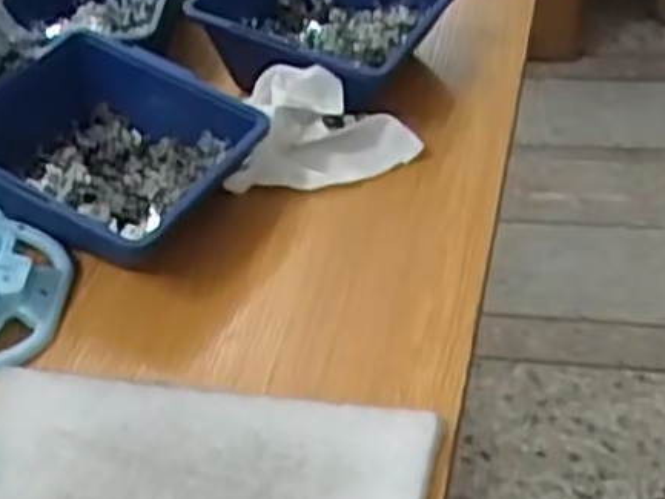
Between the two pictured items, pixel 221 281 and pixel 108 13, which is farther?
pixel 108 13

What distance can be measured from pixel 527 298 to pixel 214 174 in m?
0.933

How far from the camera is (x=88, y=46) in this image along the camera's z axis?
569mm

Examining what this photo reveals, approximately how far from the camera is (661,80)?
171.1 centimetres

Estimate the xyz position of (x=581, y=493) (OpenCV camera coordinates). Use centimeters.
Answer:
(30.2, 29.6, 120.5)

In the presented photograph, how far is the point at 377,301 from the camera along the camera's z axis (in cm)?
49.2

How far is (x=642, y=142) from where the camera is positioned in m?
1.587

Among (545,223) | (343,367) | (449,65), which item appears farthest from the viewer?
(545,223)

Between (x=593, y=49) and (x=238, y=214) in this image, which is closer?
(x=238, y=214)

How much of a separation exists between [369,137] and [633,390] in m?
0.837

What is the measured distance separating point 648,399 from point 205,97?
903 mm

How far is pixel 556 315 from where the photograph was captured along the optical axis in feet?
4.515

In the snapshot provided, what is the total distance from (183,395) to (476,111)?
0.269m

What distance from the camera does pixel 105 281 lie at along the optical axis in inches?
21.04

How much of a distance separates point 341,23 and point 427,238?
0.644ft

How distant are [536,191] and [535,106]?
0.182m

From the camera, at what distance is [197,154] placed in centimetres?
56.1

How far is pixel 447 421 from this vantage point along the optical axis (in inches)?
17.29

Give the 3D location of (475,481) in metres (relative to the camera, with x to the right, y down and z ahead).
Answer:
(0.176, 0.286, 1.230)

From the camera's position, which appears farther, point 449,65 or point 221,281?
point 449,65

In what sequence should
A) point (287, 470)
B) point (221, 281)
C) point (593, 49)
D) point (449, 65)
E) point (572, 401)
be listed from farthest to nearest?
point (593, 49)
point (572, 401)
point (449, 65)
point (221, 281)
point (287, 470)

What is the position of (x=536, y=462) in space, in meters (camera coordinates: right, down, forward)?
(0.254, 0.265, 1.236)

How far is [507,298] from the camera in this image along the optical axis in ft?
4.645
